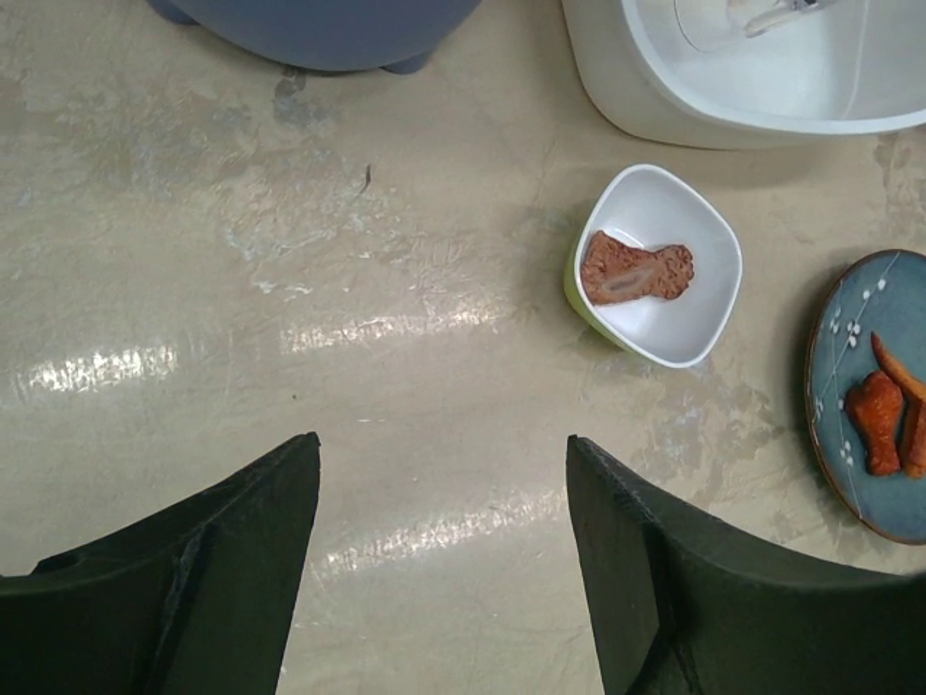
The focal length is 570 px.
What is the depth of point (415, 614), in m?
0.29
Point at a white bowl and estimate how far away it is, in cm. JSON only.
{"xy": [647, 209], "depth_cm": 33.8}
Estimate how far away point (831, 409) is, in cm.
39.3
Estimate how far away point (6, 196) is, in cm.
24.7
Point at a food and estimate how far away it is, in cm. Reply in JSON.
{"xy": [876, 401], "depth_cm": 38.3}
